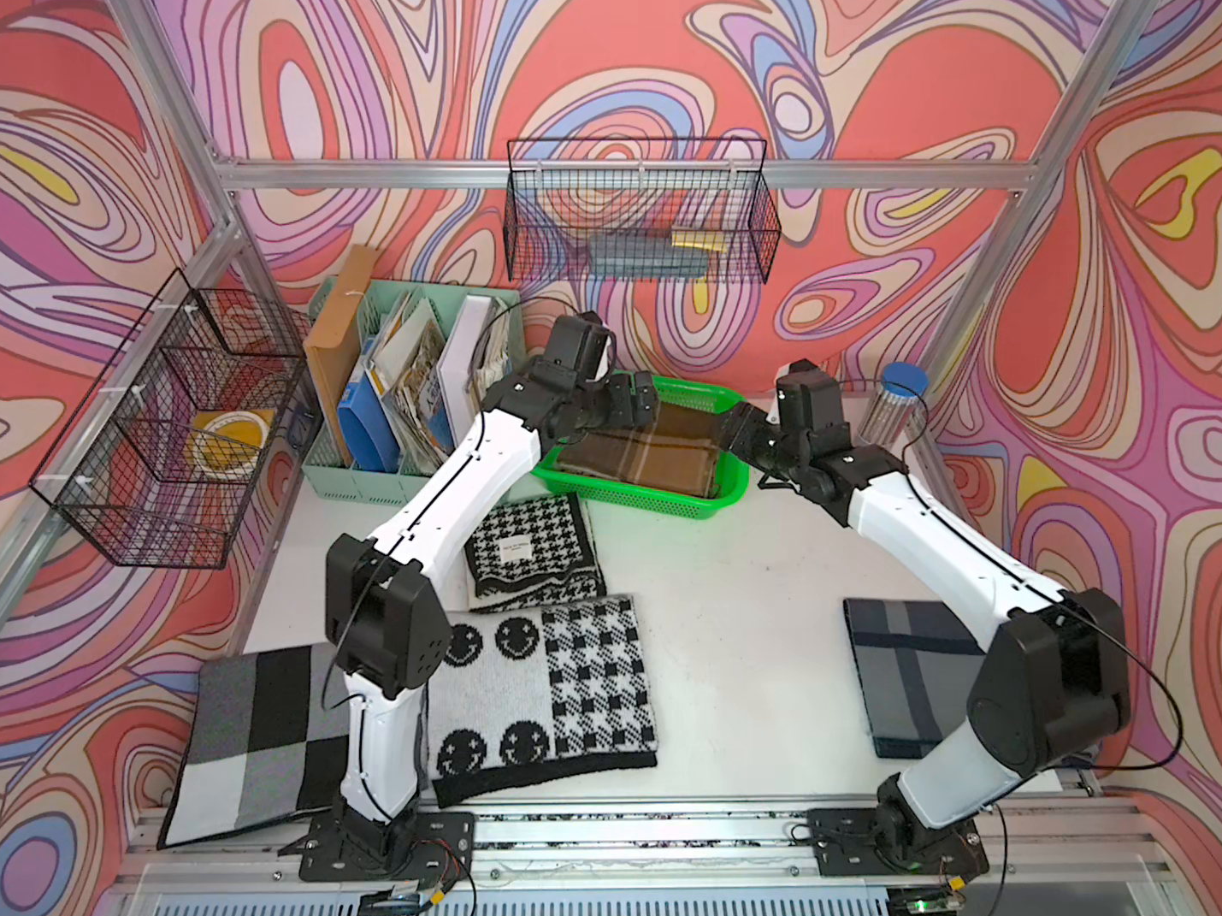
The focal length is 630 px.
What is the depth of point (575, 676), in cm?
83.9
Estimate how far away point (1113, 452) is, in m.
0.792
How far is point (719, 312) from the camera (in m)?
1.129
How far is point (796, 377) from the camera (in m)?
0.706
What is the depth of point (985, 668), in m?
0.472
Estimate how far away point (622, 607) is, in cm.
90.0
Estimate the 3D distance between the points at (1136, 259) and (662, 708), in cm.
82.1
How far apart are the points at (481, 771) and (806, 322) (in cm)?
89.7
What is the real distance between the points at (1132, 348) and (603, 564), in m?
0.745
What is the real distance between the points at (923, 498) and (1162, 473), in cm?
38.5
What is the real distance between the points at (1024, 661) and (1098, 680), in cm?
7.3
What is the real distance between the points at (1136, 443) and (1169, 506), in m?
0.085
